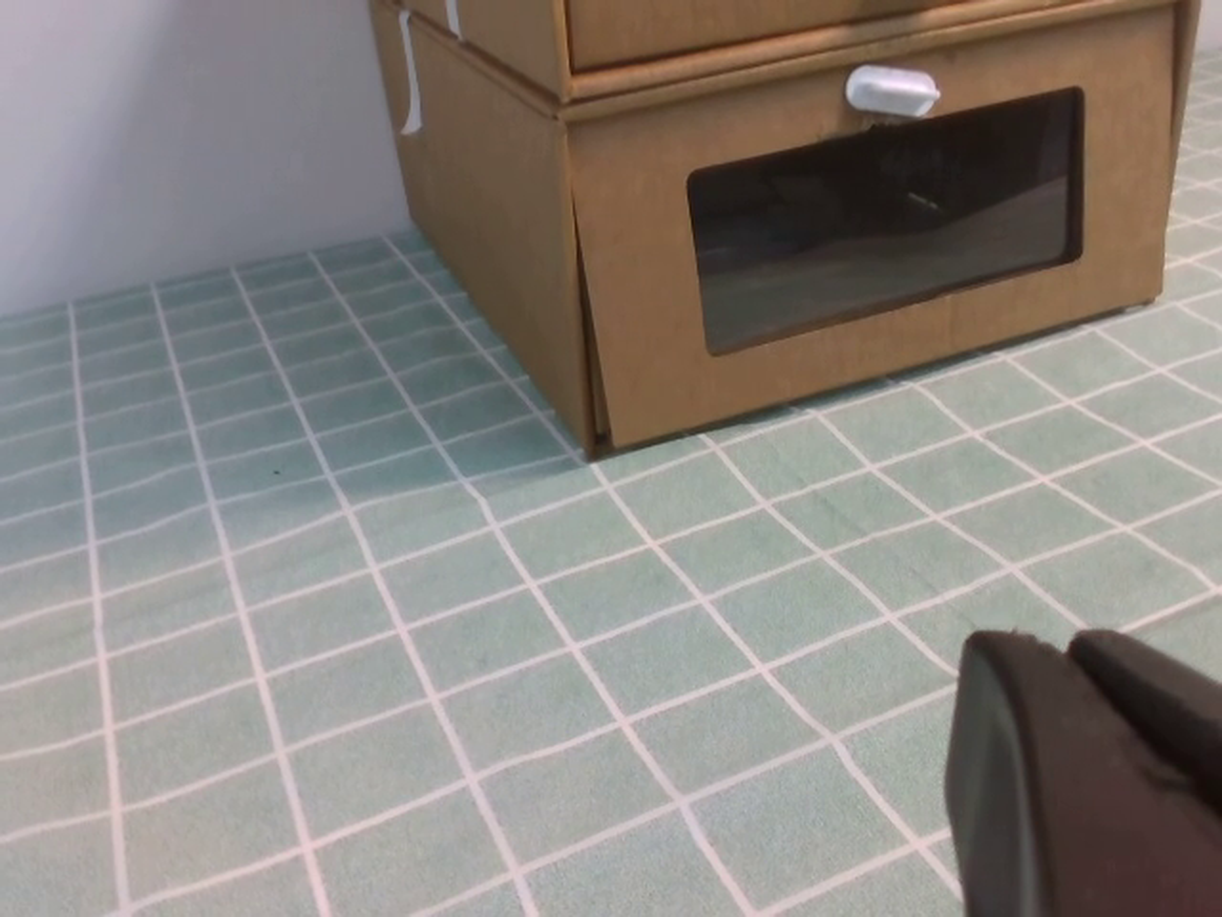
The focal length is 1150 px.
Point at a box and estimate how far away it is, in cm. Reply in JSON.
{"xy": [669, 249], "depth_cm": 43.8}
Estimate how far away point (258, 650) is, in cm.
39.0
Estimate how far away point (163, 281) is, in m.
0.69
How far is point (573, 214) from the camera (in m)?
0.42
